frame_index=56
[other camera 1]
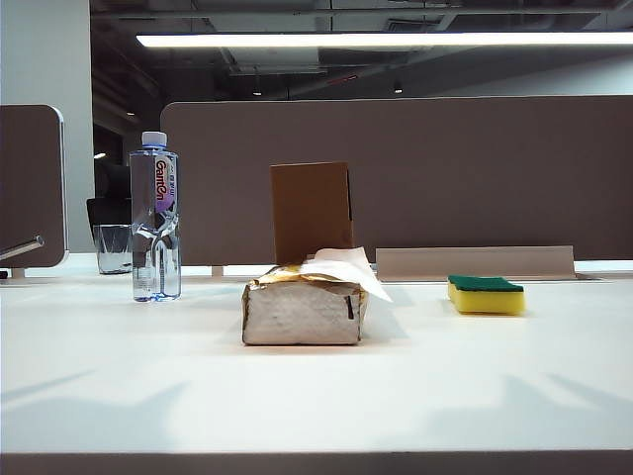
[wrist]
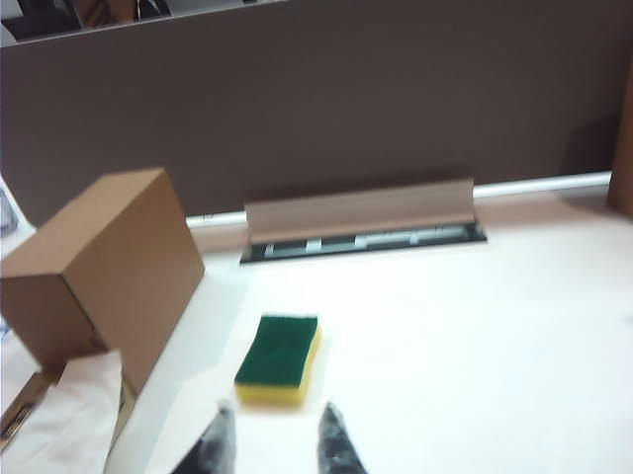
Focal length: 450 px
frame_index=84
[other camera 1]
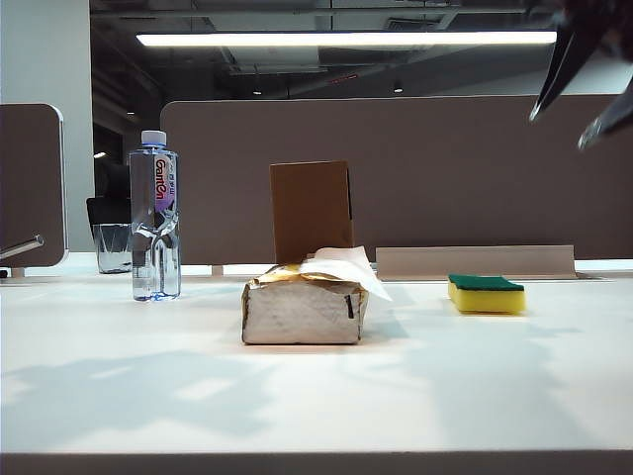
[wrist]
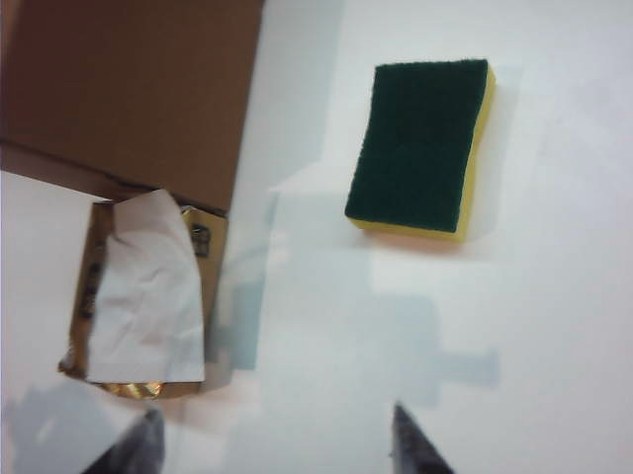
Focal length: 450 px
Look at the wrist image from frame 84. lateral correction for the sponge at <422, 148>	right
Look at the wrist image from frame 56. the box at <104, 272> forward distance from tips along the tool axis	30.3 cm
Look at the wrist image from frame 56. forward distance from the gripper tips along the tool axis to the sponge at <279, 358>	27.3 cm
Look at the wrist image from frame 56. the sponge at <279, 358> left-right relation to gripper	left
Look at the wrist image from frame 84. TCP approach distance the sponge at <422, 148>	19.3 cm
